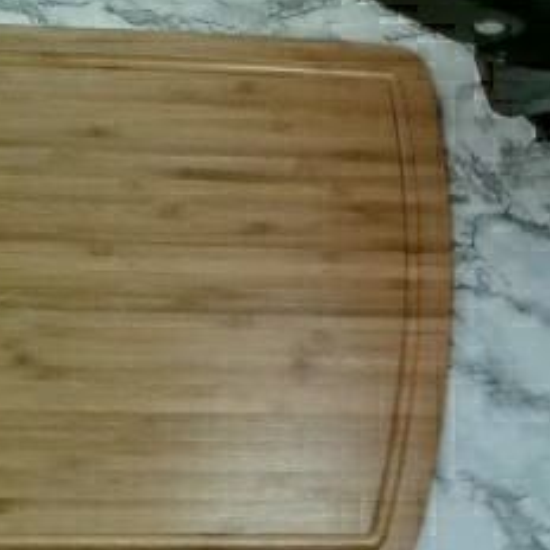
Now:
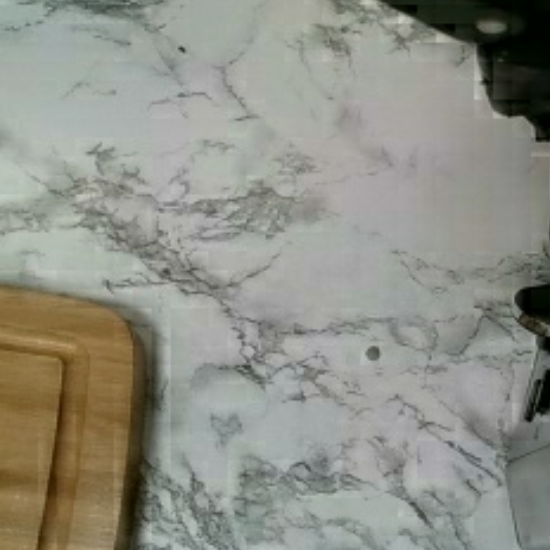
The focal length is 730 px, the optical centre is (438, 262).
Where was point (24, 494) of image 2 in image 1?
[387, 164]
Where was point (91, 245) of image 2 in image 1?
[370, 13]
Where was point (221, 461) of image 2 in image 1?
[487, 143]
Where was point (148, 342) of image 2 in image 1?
[423, 74]
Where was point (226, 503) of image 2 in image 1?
[495, 168]
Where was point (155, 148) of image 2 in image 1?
out of view
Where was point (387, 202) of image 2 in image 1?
out of view
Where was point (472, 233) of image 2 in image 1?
out of view
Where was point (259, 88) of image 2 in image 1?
out of view
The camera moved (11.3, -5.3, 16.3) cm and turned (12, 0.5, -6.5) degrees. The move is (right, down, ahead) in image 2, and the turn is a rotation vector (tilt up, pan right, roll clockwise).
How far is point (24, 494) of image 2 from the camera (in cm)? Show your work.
Same point in image 1: (387, 164)
Lens distortion: small
Corrected for the turn = (387, 164) rotated by (-12, -0.5, 6.5) degrees = (384, 312)
Shift in x = 384 - 24 = 360 px
Pixels from centre = 384 - 438 = -54 px
Depth = (focal length * move right - pixels from centre * move ahead) / shift = (730 * 11.3 - (-54) * 16.3) / 360 = (8249 - (-880.2)) / 360 = 9129.2 / 360 = 25.4 cm
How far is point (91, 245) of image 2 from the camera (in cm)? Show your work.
Same point in image 1: (370, 13)
Lens distortion: small
Corrected for the turn = (370, 13) rotated by (-12, -0.5, 6.5) degrees = (386, 168)
Shift in x = 386 - 91 = 295 px
Pixels from centre = 386 - 438 = -52 px
Depth = (focal length * move right - pixels from centre * move ahead) / shift = (730 * 11.3 - (-52) * 16.3) / 295 = (8249 - (-847.6)) / 295 = 9096.6 / 295 = 30.8 cm
